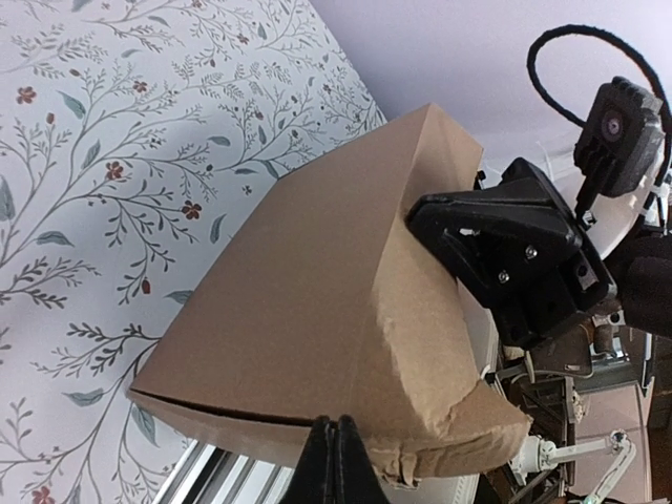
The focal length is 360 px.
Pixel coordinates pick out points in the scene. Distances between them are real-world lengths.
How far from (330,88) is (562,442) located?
336.1cm

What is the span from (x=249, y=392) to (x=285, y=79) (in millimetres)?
411

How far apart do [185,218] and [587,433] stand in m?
4.381

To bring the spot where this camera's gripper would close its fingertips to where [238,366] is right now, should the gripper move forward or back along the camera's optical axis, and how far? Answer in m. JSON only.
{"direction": "forward", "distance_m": 0.054}

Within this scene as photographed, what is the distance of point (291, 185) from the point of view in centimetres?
30.9

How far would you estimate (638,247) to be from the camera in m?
0.182

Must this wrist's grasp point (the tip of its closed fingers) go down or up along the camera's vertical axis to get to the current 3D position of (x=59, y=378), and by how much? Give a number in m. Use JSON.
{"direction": "down", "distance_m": 0.029}

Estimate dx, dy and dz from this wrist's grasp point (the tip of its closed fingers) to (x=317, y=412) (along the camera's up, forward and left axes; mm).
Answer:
(1, 11, 5)

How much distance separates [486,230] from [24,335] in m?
0.263

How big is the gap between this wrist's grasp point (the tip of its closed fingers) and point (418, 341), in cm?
4.5

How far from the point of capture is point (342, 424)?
8.5cm

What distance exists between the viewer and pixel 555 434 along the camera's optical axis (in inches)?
99.96

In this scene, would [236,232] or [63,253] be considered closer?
[63,253]

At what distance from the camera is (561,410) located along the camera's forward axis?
2.604m

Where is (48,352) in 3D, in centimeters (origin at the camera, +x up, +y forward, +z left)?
(-6.5, 16.7, 17.5)

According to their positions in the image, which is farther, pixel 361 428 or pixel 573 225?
pixel 573 225

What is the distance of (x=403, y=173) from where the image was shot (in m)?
0.184

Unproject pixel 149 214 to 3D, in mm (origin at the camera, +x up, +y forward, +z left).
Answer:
(24, 250, 140)

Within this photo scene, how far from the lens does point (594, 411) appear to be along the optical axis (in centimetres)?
265.5

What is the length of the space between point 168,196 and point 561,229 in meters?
0.271

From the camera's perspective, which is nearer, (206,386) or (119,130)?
(206,386)

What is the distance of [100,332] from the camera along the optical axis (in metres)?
0.198

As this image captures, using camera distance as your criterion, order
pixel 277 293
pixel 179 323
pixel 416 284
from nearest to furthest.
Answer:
1. pixel 416 284
2. pixel 277 293
3. pixel 179 323

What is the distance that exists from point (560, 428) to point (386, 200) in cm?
351.1

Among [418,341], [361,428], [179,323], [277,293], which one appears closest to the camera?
[361,428]

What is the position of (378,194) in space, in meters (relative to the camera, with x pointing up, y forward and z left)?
(0.027, 0.185, -0.024)

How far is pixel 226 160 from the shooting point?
1.062 feet
